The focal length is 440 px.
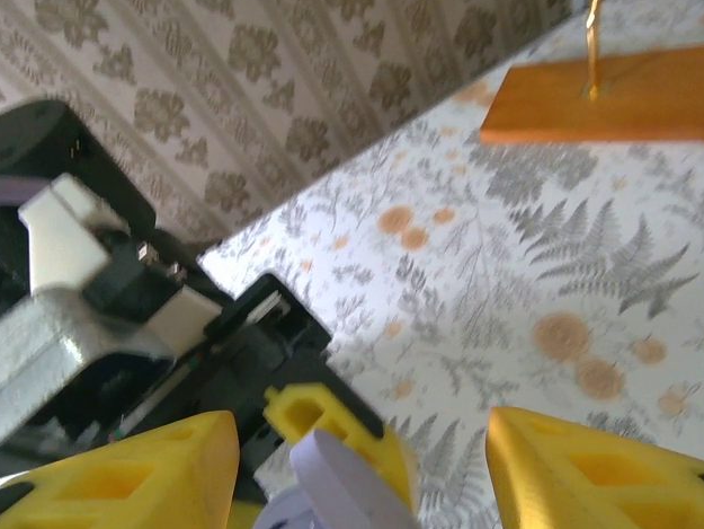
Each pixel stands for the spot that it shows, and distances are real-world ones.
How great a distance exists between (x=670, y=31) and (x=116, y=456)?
0.635 metres

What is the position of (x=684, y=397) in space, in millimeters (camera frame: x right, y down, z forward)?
(214, 85, 277)

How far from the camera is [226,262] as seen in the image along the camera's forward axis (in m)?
0.576

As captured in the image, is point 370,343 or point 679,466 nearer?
point 679,466

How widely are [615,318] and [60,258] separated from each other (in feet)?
1.139

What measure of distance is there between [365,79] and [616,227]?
1.288 feet

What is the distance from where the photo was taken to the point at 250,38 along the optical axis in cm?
53.3

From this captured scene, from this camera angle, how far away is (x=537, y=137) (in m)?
0.457

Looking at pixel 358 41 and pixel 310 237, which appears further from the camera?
pixel 358 41

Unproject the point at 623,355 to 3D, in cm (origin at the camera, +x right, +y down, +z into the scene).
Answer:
(19.3, 6.5, 30.7)

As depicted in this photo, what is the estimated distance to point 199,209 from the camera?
2.138 ft

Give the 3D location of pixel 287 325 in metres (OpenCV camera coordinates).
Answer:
(-0.024, 0.023, 0.167)

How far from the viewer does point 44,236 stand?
11.3 cm

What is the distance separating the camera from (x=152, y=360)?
116 mm

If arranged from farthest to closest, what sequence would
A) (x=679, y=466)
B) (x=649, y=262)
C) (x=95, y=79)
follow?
(x=95, y=79)
(x=649, y=262)
(x=679, y=466)

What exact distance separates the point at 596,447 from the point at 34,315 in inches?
4.52

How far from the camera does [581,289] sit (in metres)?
0.349

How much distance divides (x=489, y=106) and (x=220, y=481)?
54.2cm

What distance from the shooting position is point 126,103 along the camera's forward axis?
53.2 cm

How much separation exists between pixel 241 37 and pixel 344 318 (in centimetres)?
36.3

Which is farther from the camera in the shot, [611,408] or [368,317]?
[368,317]

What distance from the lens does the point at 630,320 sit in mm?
319

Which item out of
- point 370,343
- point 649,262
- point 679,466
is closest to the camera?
point 679,466
